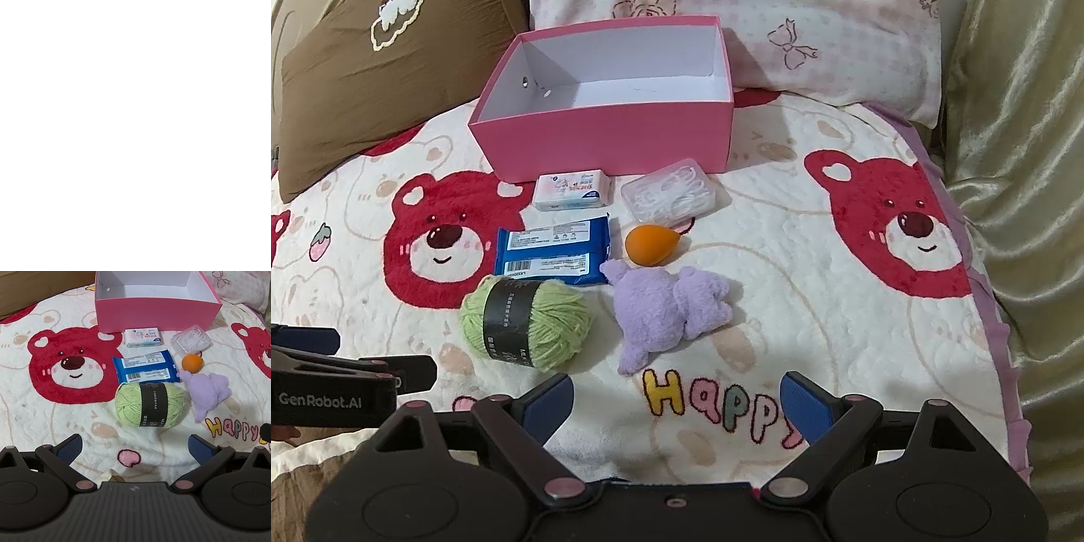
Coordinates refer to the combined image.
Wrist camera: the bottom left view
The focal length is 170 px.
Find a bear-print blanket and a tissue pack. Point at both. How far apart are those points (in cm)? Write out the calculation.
Bear-print blanket: at (18, 401), depth ~ 31.2 cm
Tissue pack: at (144, 337), depth ~ 37.1 cm
Difference across the image ~ 31.5 cm
Depth difference = 37.1 - 31.2 = 5.9 cm
Straight-line distance = sqrt(difference across the image**2 + depth difference**2) = sqrt(31.5**2 + 5.9**2) = 32.0 cm
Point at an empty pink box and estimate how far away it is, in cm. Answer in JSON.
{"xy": [154, 313], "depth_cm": 33.6}
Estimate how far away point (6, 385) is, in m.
0.33
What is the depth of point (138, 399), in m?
0.26
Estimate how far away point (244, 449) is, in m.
0.30
